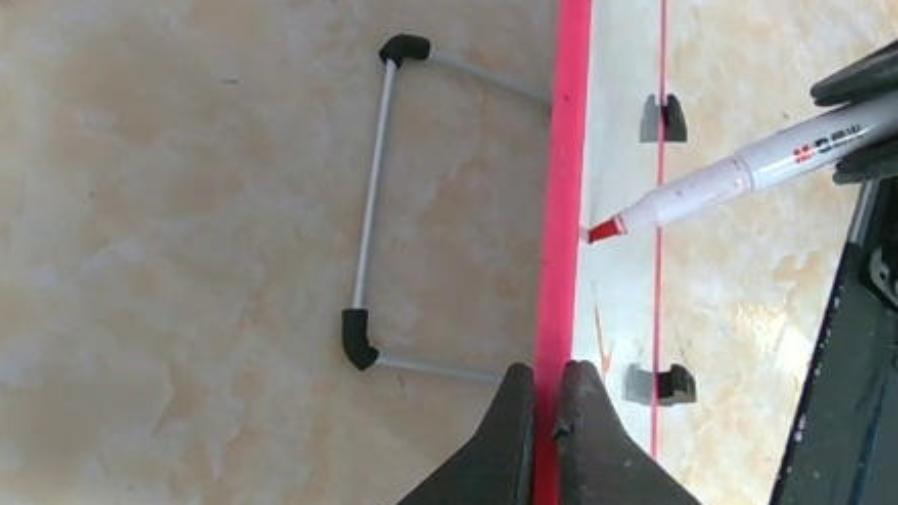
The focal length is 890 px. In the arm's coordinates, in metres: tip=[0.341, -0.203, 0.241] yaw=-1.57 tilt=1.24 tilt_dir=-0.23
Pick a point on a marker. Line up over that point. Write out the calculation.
Marker: at (817, 142)
Where the gripper would land: (217, 469)
Offset right in the picture ≈ 0.053 m
Offset up in the picture ≈ 0.052 m
Picture right, in the arm's axes = (cos(yaw), sin(yaw)) = (cos(-1.57), sin(-1.57)) = (0.001, -1.000)
Picture up, in the arm's axes = (-sin(yaw), cos(yaw)) = (1.000, 0.001)
Move = offset right * picture right + offset up * picture up = 0.053 * (0.001, -1.000) + 0.052 * (1.000, 0.001) = (0.052, -0.053) m
Target = tip + move = (0.341, -0.203) + (0.052, -0.053) = (0.393, -0.256) m
Length of the move = sqrt(0.052^2 + (-0.053)^2) = 0.074 m
Already lined up (within 0.02 m)? 0.074 >= 0.02, so no
